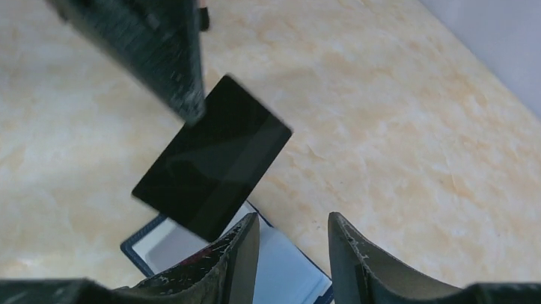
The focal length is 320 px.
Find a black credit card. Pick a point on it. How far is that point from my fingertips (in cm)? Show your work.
Where the fingertips would meet: at (293, 221), depth ≈ 14.9 cm
Black credit card: at (197, 184), depth ≈ 17.6 cm
Forward = object depth − fingertip depth = 17.6 − 14.9 = 2.7 cm
Right of the fingertips ≈ -5.3 cm
Down from the fingertips ≈ -1.7 cm
Straight-line distance = √(forward² + right² + down²) = √(2.7² + (-5.3)² + (-1.7)²) = 6.2 cm
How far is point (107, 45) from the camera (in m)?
0.147
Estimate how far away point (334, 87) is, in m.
0.428
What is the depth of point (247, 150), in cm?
18.7
